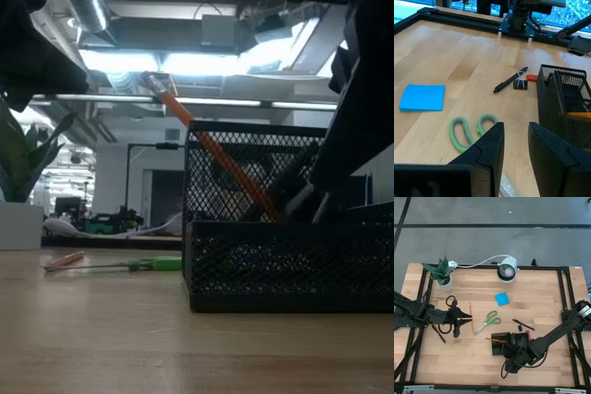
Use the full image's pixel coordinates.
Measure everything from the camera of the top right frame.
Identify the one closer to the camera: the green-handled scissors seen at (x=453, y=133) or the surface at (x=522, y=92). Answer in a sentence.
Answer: In the comparison between the green-handled scissors seen at (x=453, y=133) and the surface at (x=522, y=92), the closer to the camera is the green-handled scissors seen at (x=453, y=133).
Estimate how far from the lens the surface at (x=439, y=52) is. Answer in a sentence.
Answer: The picture puts the surface at (x=439, y=52) at a depth of 50.3 centimeters.
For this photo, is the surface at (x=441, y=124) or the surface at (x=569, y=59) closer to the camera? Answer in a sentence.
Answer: Between the surface at (x=441, y=124) and the surface at (x=569, y=59), the lens is nearest to the surface at (x=441, y=124).
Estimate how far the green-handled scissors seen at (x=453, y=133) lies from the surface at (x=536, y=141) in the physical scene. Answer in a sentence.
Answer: Going straight from the surface at (x=536, y=141) to the green-handled scissors seen at (x=453, y=133) covers 23.4 centimeters.
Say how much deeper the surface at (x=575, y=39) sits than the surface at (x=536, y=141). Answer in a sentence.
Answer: Measured from the camera, the surface at (x=575, y=39) sits behind the surface at (x=536, y=141) by 18.5 centimeters.
